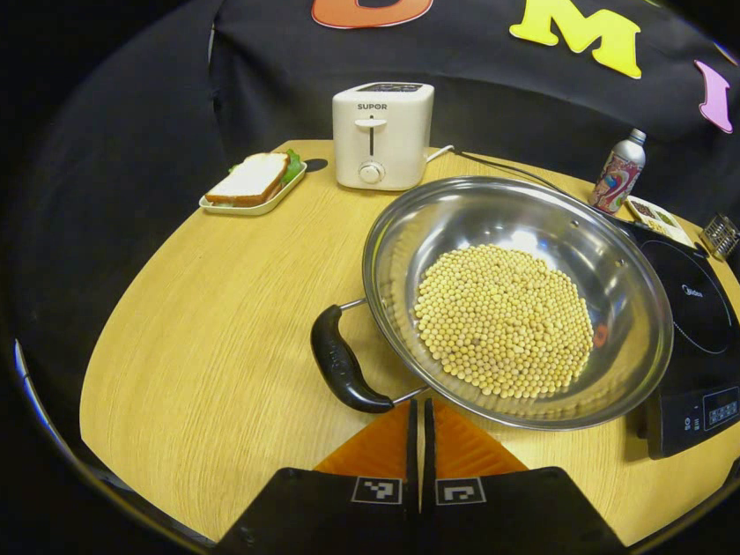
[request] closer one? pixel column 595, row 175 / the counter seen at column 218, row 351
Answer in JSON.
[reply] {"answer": "counter seen at column 218, row 351"}
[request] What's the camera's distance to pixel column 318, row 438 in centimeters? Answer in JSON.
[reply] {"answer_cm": 16.2}
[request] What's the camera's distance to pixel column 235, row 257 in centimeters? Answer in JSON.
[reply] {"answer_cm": 28.5}
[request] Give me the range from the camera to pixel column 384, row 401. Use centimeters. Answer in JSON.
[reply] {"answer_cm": 13.1}
